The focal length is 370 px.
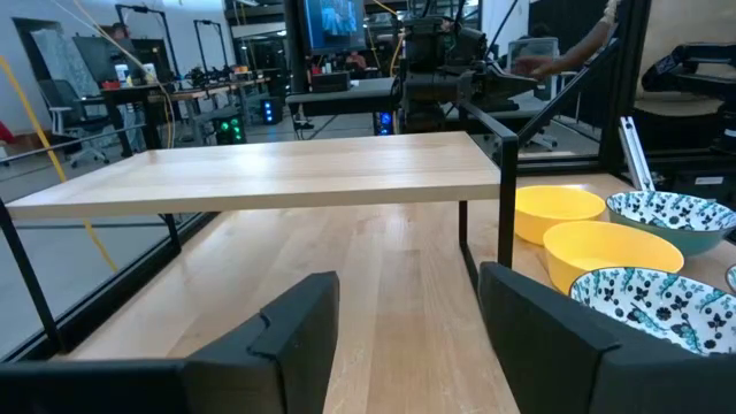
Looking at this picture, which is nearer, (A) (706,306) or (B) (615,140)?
(A) (706,306)

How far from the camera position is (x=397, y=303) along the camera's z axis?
39.9 centimetres

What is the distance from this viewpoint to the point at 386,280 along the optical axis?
44.1cm

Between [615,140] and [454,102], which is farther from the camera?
[615,140]

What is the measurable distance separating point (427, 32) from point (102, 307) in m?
0.583

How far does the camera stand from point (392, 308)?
0.391 meters

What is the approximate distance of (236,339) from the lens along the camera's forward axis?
0.210 feet

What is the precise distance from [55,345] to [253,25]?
4111 millimetres

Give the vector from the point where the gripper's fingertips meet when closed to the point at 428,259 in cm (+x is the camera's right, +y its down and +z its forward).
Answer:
(6.4, 4.3, 37.1)

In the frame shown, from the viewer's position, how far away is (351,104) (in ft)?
3.829

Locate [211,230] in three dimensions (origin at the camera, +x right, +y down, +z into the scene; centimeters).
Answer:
(-26.4, 3.2, 61.3)

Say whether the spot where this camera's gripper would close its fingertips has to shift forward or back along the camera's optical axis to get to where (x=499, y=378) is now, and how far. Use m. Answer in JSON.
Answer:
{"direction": "forward", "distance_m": 0.187}

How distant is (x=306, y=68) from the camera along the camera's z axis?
1171 mm

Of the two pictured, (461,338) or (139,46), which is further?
(139,46)

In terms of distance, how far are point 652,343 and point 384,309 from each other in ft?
1.118

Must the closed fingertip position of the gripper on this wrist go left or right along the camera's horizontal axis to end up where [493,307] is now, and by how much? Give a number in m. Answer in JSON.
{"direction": "right", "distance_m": 0.021}

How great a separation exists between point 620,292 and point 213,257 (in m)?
0.487

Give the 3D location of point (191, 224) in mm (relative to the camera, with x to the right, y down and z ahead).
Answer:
(-292, 22, 602)

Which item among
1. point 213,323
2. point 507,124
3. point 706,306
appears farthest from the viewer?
point 507,124

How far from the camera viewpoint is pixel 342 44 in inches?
52.27

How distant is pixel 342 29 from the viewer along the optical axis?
1314 mm

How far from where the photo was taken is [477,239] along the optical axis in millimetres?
518

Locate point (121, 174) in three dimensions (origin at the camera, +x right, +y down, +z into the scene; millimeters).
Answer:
(-253, -38, 374)

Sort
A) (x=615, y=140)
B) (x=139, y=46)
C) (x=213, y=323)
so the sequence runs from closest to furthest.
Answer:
1. (x=213, y=323)
2. (x=615, y=140)
3. (x=139, y=46)

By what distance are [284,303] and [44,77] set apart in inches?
184.97

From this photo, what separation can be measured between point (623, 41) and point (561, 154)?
24.6cm

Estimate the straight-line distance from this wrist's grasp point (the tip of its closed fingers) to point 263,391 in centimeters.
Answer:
6.2
